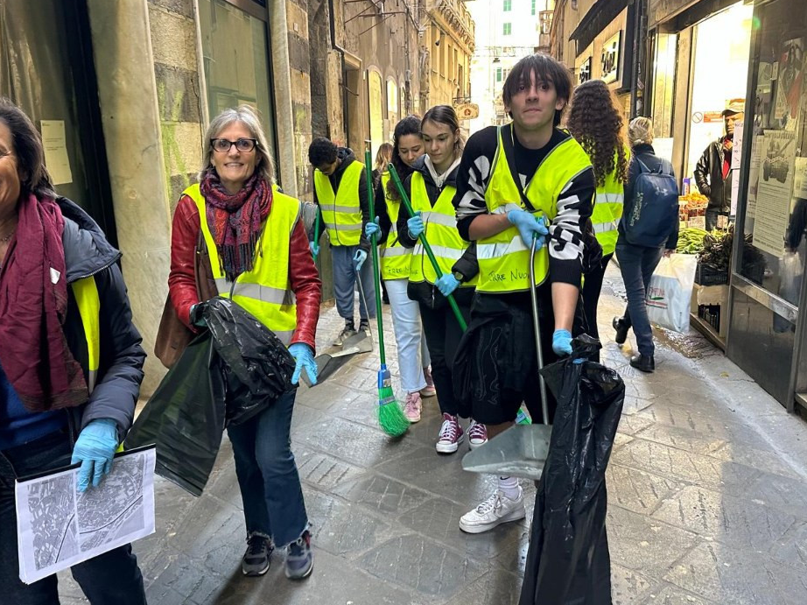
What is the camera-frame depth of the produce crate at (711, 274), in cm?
546.1
